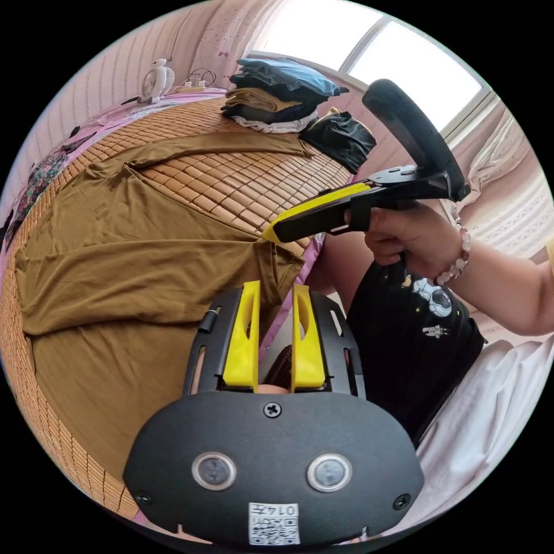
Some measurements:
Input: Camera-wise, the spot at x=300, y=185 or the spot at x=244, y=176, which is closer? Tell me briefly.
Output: The spot at x=244, y=176 is in front.
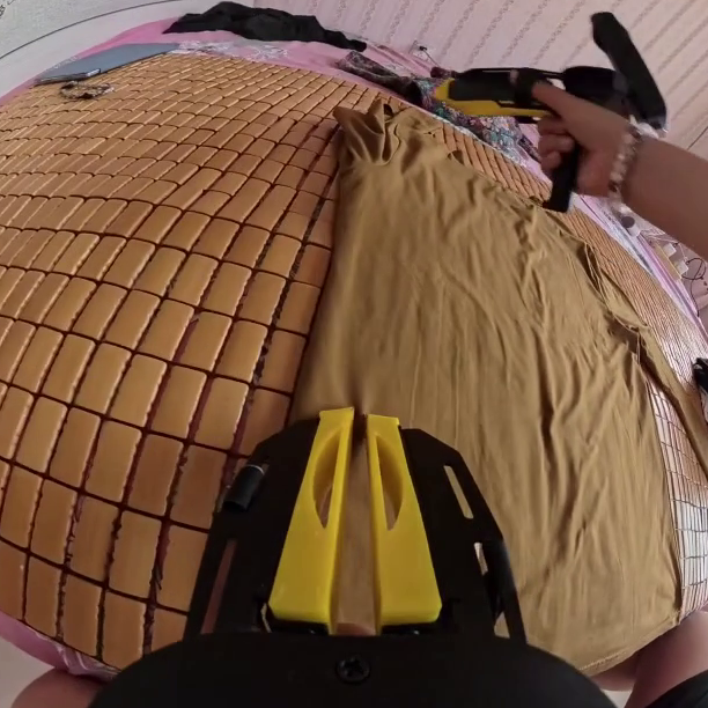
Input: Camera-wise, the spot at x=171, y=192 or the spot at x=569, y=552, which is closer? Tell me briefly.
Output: The spot at x=569, y=552 is in front.
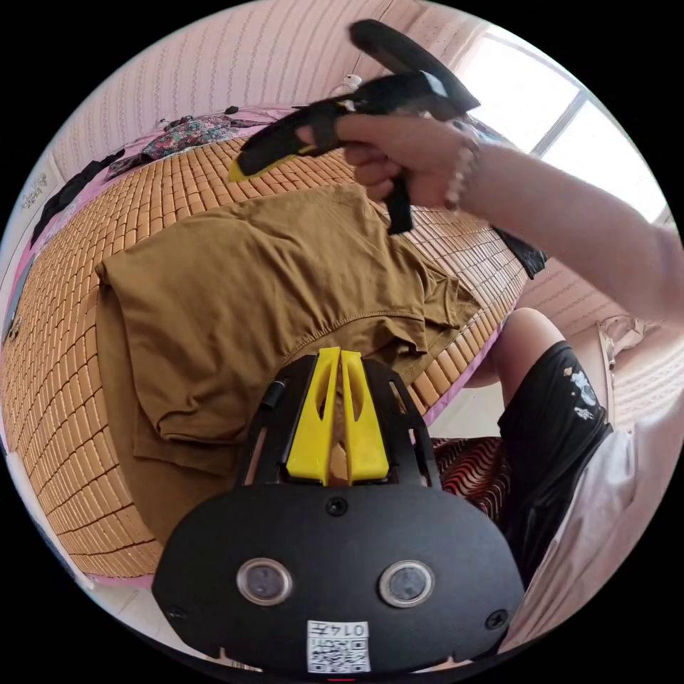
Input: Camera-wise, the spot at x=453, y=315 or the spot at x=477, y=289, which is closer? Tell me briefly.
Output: The spot at x=453, y=315 is in front.
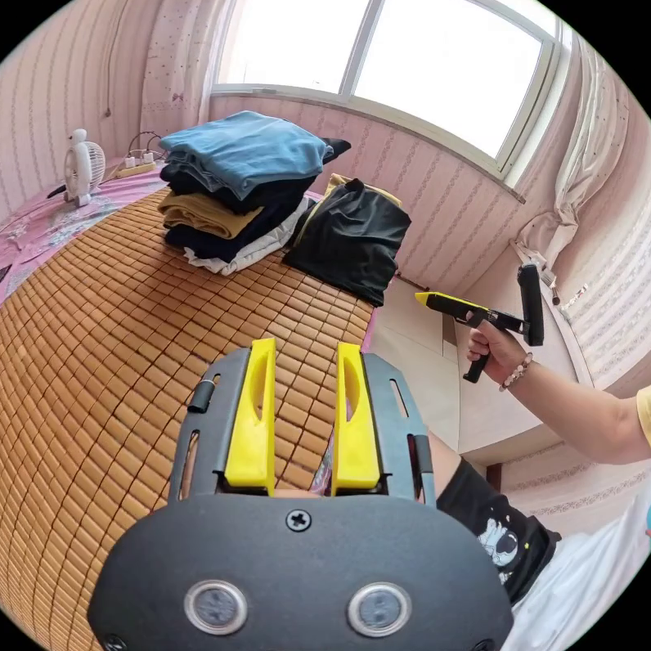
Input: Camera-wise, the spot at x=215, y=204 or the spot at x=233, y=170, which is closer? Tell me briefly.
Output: The spot at x=233, y=170 is in front.
